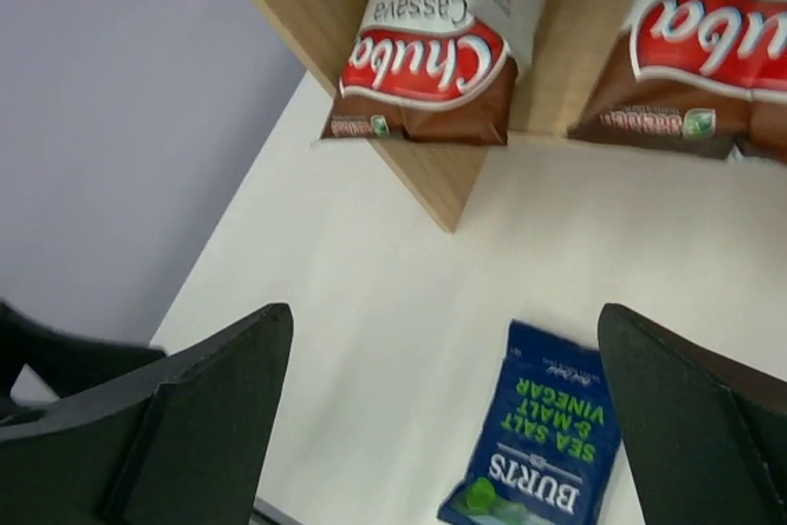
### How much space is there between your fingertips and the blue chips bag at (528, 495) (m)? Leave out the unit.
0.365

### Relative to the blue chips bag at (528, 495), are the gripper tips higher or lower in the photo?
higher

